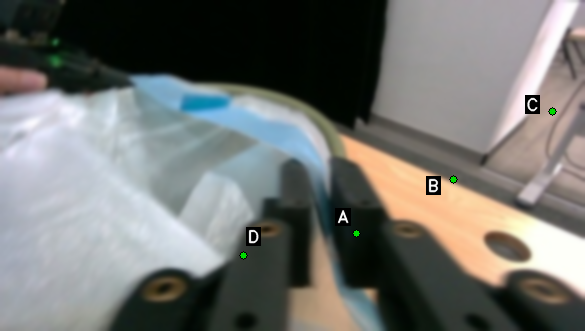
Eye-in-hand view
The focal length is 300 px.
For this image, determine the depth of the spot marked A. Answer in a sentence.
The distance from the camera to the spot marked A comes out to 8cm.
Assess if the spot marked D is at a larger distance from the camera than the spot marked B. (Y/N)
N
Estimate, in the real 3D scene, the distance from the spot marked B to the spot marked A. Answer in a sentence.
The spot marked B and the spot marked A sit about 167cm from each other.
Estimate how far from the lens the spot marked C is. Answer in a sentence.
Seen from the camera, the spot marked C lies at a depth of 228cm.
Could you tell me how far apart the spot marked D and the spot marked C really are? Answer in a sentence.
Taking depth into account, the spot marked D and the spot marked C are 302cm apart.
